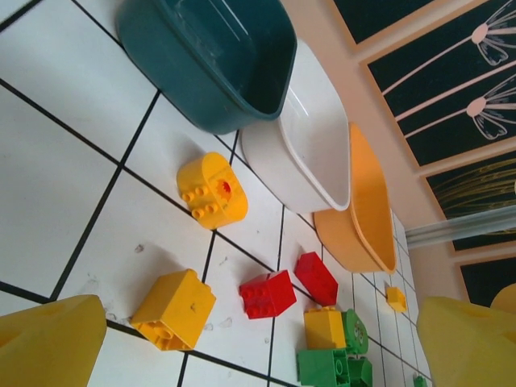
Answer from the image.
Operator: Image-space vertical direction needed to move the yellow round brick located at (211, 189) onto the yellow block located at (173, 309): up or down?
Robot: down
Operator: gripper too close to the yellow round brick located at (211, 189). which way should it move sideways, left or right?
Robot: right
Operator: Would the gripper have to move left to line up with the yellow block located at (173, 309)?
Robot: yes
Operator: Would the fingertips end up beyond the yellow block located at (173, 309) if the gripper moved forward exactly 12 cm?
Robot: yes
